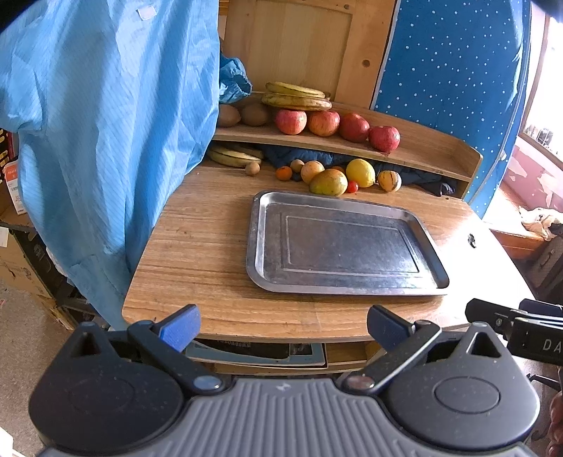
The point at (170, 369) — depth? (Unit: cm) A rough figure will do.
6 centimeters.

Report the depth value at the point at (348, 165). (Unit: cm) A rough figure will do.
51 centimeters.

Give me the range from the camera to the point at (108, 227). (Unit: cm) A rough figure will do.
31 centimeters.

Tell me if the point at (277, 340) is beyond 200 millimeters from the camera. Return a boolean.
True

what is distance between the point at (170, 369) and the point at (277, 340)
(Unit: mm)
210 millimeters.

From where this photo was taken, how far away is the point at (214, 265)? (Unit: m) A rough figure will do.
0.32 meters.

